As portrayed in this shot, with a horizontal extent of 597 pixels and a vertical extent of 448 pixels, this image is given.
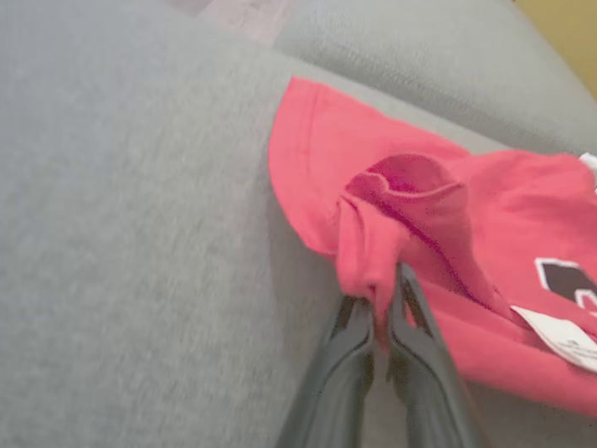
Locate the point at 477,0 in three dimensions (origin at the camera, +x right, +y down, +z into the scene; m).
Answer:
(0.335, -0.426, 0.735)

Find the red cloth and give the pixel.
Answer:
[378, 207]

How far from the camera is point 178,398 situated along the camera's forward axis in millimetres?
117

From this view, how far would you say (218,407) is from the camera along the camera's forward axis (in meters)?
0.117

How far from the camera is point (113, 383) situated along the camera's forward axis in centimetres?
11.6

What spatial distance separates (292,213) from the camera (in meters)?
0.161

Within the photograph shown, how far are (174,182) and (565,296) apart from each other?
18.2cm

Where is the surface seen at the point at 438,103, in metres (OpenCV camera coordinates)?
(0.164, -0.144, 0.470)

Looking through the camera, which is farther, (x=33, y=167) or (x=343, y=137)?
(x=343, y=137)

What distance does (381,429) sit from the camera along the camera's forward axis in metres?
0.121

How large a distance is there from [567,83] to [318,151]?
23.52 inches

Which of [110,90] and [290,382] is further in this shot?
[110,90]

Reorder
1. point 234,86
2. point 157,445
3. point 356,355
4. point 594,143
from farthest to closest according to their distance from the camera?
point 594,143 → point 234,86 → point 157,445 → point 356,355

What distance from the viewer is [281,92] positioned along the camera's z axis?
0.254 m

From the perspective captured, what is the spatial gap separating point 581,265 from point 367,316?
0.597ft

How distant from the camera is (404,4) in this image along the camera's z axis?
1.834 feet

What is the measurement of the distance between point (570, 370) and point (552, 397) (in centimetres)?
1.1

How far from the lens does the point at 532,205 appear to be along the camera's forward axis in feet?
0.734
